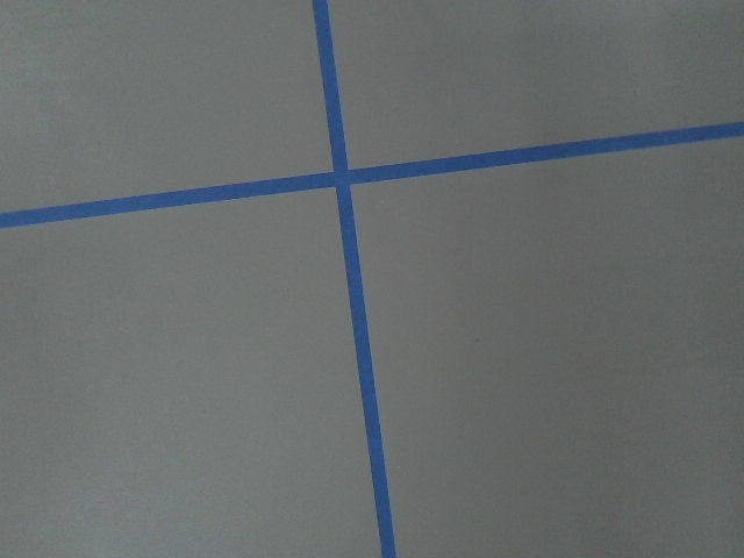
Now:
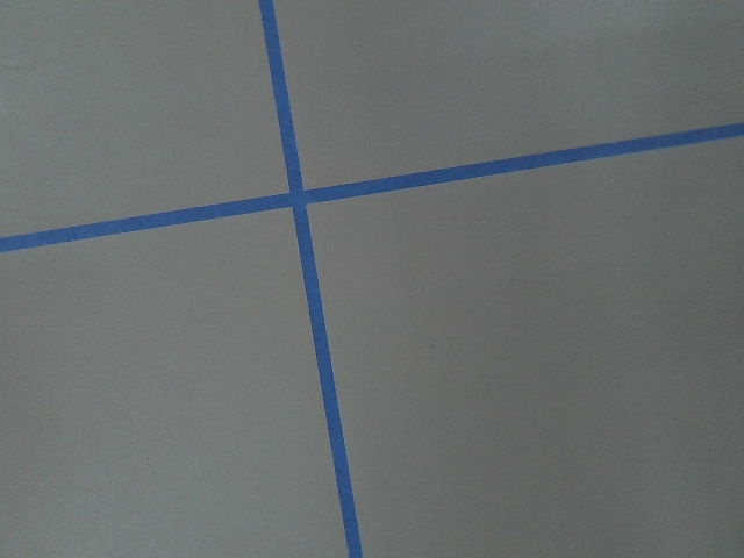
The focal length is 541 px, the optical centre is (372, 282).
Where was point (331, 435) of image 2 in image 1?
[368, 427]
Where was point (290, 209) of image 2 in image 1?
[333, 189]
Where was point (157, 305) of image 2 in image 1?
[191, 285]
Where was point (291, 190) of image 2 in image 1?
[335, 169]
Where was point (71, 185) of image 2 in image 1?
[104, 156]
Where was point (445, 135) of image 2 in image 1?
[500, 116]
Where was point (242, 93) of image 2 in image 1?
[286, 64]
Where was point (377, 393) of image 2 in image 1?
[417, 385]
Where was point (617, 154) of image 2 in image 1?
[681, 142]
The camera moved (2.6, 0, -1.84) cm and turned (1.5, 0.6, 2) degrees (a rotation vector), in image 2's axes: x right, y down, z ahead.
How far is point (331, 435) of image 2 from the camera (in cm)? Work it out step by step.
In image 1: (368, 427)
Lens distortion: small
Corrected for the turn = (368, 427) rotated by (-1.5, -0.6, -2) degrees = (368, 442)
Parallax in x = 368 - 331 = 37 px
Pixels from centre = 368 - 372 = -4 px
Depth = (focal length * move right - pixels from centre * move ahead) / parallax = (541 * 2.6 - (-4) * (-1.84)) / 37 = (1406.6 - 7.36) / 37 = 1399.24 / 37 = 37.8 cm
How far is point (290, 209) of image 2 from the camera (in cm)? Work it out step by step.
In image 1: (333, 189)
Lens distortion: small
Corrected for the turn = (333, 189) rotated by (-1.5, -0.6, -2) degrees = (325, 205)
Parallax in x = 325 - 290 = 35 px
Pixels from centre = 325 - 372 = -47 px
Depth = (focal length * move right - pixels from centre * move ahead) / parallax = (541 * 2.6 - (-47) * (-1.84)) / 35 = (1406.6 - 86.48) / 35 = 1320.12 / 35 = 37.7 cm
